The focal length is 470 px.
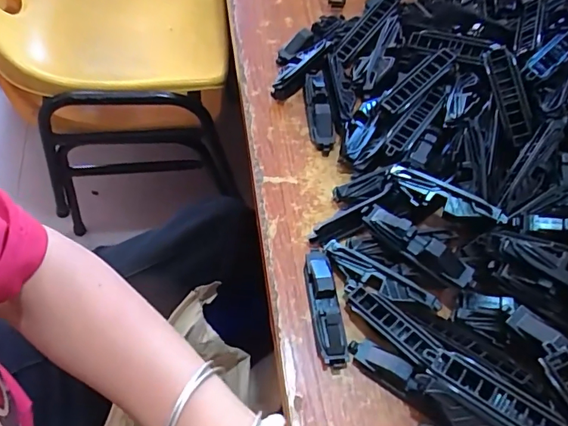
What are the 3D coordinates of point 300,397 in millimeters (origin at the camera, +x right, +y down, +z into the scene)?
(10, 114, 290)

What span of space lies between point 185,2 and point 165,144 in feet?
0.81

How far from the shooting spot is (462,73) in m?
0.40

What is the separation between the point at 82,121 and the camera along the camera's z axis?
723mm

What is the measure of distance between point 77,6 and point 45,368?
0.63 meters

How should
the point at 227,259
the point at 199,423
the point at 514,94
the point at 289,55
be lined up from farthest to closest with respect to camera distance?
the point at 227,259
the point at 289,55
the point at 514,94
the point at 199,423

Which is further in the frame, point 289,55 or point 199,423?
point 289,55

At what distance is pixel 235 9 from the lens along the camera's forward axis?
465mm

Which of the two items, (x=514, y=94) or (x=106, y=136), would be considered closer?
(x=514, y=94)

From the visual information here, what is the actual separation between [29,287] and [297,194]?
19.8 centimetres

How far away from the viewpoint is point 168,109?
68.6cm

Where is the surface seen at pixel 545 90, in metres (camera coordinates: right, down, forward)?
(0.190, -0.089, 0.369)

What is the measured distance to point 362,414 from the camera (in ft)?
0.94

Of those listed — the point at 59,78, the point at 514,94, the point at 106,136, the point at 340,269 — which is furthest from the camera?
the point at 106,136

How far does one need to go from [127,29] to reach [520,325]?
2.423ft

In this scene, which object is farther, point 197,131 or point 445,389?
point 197,131

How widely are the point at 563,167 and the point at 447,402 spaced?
18.9 cm

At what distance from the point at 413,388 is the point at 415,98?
0.713ft

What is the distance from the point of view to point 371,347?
0.978 ft

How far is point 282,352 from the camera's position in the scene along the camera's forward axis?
1.002 ft

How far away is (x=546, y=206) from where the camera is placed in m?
0.33

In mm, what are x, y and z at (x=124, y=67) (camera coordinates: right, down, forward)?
(-277, -253, 805)

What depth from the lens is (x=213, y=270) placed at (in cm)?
50.8
